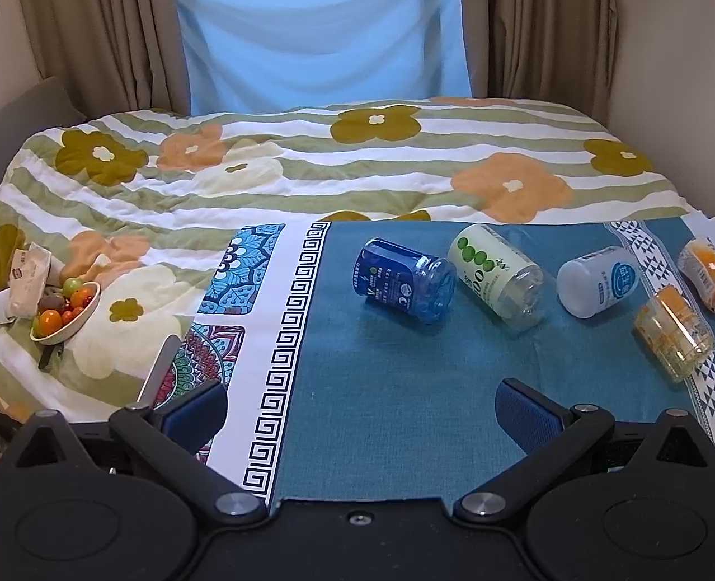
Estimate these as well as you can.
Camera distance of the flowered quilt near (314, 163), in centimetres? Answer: Roughly 103 centimetres.
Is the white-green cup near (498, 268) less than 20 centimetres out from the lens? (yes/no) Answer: No.
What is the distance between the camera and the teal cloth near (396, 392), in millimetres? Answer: Roughly 359 millimetres.
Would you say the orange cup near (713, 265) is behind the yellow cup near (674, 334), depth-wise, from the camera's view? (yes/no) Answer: Yes.
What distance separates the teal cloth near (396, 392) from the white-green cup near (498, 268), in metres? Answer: Roughly 0.15 metres.
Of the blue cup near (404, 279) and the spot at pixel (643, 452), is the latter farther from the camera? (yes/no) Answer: No.
